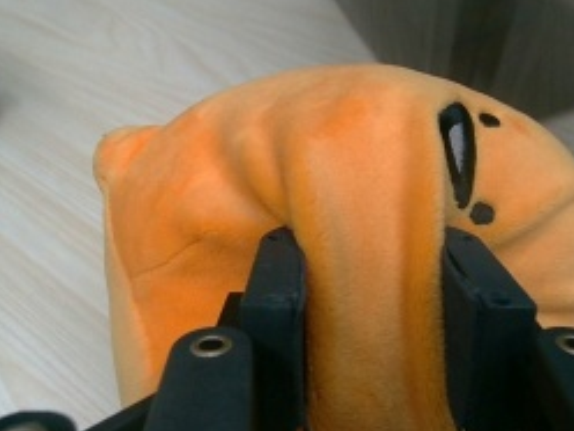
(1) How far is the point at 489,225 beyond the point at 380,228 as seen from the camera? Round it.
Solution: 2 cm
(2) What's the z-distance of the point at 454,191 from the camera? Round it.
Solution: 11 cm
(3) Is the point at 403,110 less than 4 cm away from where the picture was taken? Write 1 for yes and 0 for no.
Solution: 0
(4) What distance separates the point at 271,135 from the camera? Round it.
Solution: 12 cm
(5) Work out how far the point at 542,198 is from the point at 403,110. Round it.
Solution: 4 cm
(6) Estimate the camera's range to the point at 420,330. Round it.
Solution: 9 cm
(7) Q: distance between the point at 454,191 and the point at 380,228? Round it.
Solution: 3 cm
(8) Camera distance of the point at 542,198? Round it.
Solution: 12 cm
